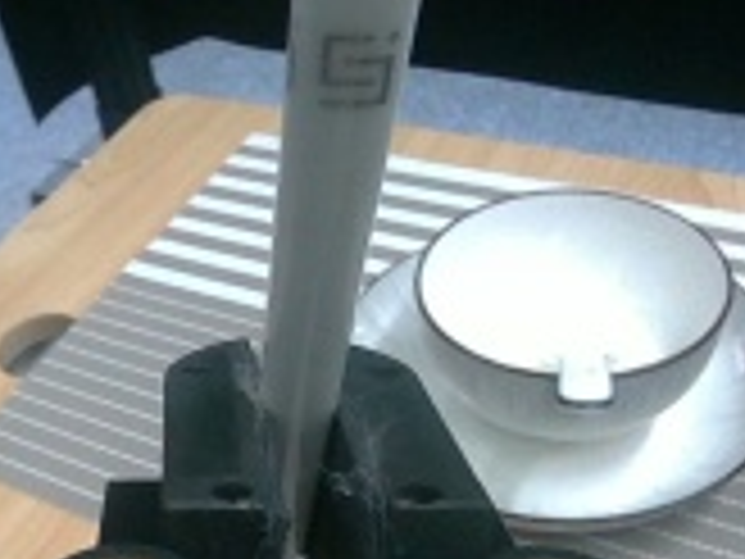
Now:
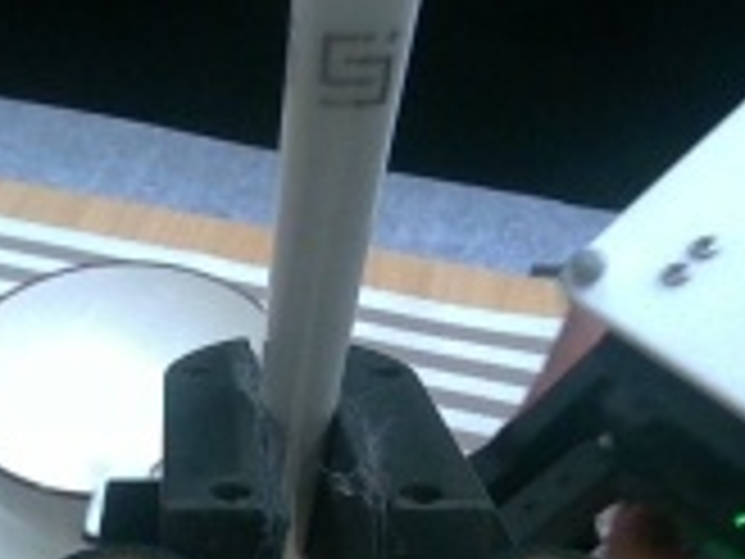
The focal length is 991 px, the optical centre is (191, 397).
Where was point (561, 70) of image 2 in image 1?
out of view
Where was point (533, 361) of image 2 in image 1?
out of view
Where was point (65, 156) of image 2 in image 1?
[413, 114]
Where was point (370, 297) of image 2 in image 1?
out of view
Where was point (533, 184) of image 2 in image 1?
out of view
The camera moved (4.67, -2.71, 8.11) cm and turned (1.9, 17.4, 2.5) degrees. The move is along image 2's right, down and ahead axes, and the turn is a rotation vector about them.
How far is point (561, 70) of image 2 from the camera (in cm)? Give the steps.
Match in image 1: out of view, so can't triangulate
Depth by eye ≈ 119.5 cm
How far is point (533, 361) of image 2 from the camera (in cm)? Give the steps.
Match in image 1: out of view, so can't triangulate
Depth by eye ≈ 43.9 cm
